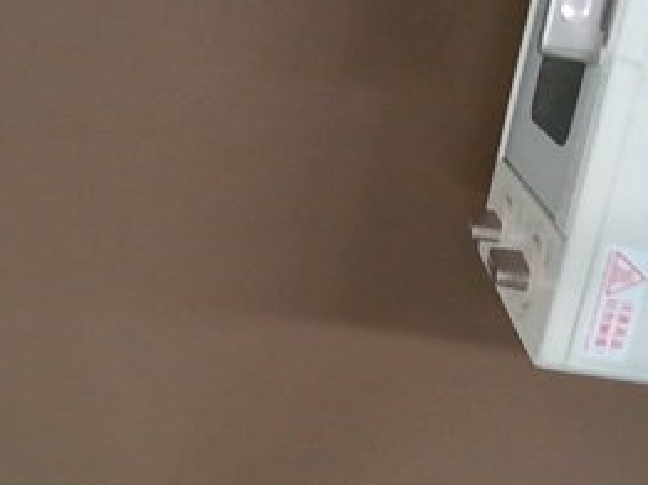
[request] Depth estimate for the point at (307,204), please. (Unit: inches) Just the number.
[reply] 25
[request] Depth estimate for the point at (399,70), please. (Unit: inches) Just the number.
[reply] 24
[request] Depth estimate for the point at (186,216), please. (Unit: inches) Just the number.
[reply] 25
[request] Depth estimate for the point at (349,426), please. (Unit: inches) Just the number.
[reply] 27
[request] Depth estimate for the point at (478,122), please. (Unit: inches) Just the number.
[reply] 24
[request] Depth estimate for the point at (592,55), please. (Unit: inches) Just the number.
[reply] 16
